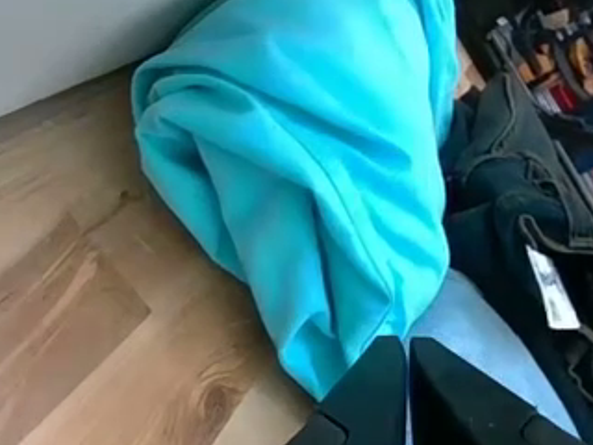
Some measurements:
Distance from the jaw tips to the dark jeans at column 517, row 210 along the approach axis? Round it. -> About 12 cm, forward only.
side-to-side offset of the dark jeans from fingertips
Round it. -> 5 cm right, roughly.
